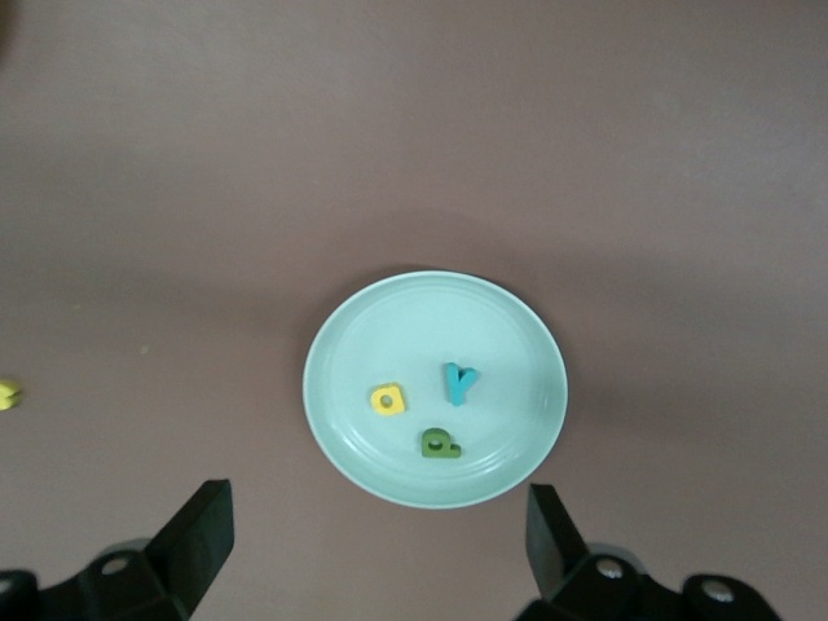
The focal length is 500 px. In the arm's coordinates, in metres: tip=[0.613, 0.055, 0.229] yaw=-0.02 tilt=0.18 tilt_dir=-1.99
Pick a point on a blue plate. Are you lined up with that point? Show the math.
Blue plate: pixel (412, 324)
Spot straight below the gripper: (420, 310)
Gap right in the image ≈ -0.007 m
Gap up in the image ≈ -0.011 m
Image right, in the arm's axes = (cos(yaw), sin(yaw)) = (cos(-0.02), sin(-0.02)) = (1.000, -0.020)
Image up, in the arm's axes = (-sin(yaw), cos(yaw)) = (0.020, 1.000)
Move = gap right × image right + gap up × image up = -0.007 × (1.000, -0.020) + (-0.011) × (0.020, 1.000) = (-0.007, -0.011) m
Target = tip + move = (0.613, 0.055) + (-0.007, -0.011) = (0.606, 0.044) m
Length of the move = √((-0.007)² + (-0.011)²) = 0.013 m
Lined up (within 0.02 m)? 0.013 < 0.02, so yes
